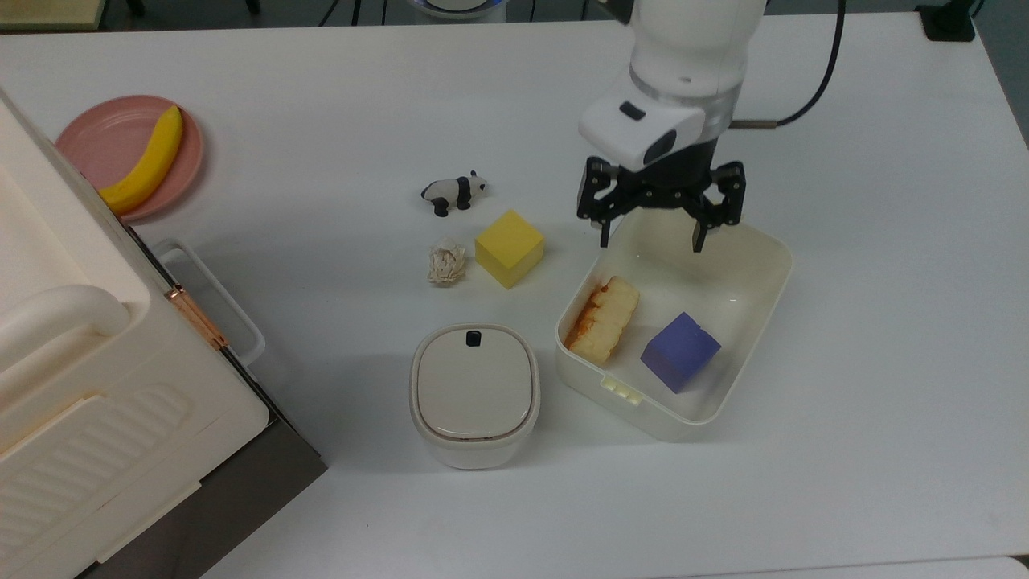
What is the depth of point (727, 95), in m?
0.535
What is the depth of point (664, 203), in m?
0.665
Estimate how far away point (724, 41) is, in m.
0.490
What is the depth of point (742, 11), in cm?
47.5
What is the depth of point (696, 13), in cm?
47.4
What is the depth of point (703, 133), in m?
0.558
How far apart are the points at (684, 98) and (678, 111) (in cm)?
1.0
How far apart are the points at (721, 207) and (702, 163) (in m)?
0.098
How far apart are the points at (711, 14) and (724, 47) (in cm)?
3.2
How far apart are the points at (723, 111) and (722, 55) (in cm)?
5.5
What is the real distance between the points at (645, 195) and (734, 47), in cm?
17.2
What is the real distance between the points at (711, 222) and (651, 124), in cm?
17.8
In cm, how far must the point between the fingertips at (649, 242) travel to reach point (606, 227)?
5.8
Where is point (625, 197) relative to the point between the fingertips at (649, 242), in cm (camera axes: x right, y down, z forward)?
-3.1, -4.0, -4.4
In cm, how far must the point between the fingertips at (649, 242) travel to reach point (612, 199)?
6.8
